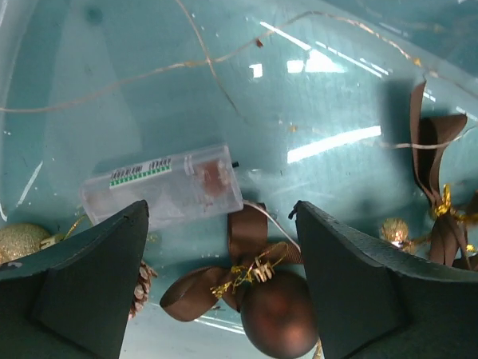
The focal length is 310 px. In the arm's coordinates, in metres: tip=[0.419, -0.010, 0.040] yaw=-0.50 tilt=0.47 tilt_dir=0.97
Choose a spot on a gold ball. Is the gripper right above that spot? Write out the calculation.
Gold ball: at (12, 242)
Going straight down, the gripper lands at: (220, 200)
Gap right in the picture ≈ -0.109 m
Gap up in the picture ≈ -0.022 m
Picture right, in the arm's axes = (cos(yaw), sin(yaw)) = (cos(-0.50), sin(-0.50)) = (0.878, -0.479)
Picture up, in the arm's axes = (-sin(yaw), cos(yaw)) = (0.479, 0.878)
Move = gap right · picture right + gap up · picture up = -0.109 · (0.878, -0.479) + (-0.022) · (0.479, 0.878) = (-0.106, 0.033) m
Target = tip + move = (0.419, -0.010) + (-0.106, 0.033) = (0.313, 0.023) m
Distance to move = √((-0.106)² + 0.033²) = 0.111 m
Lined up (within 0.02 m)? 0.111 ≥ 0.02, so no
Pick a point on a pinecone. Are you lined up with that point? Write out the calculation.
Pinecone: at (144, 286)
Going straight down, the gripper lands at: (220, 200)
Gap right in the picture ≈ -0.043 m
Gap up in the picture ≈ -0.053 m
Picture right, in the arm's axes = (cos(yaw), sin(yaw)) = (cos(-0.50), sin(-0.50)) = (0.878, -0.479)
Picture up, in the arm's axes = (-sin(yaw), cos(yaw)) = (0.479, 0.878)
Move = gap right · picture right + gap up · picture up = -0.043 · (0.878, -0.479) + (-0.053) · (0.479, 0.878) = (-0.063, -0.026) m
Target = tip + move = (0.419, -0.010) + (-0.063, -0.026) = (0.356, -0.036) m
Distance to move = √((-0.063)² + (-0.026)²) = 0.068 m
Lined up (within 0.02 m)? 0.068 ≥ 0.02, so no
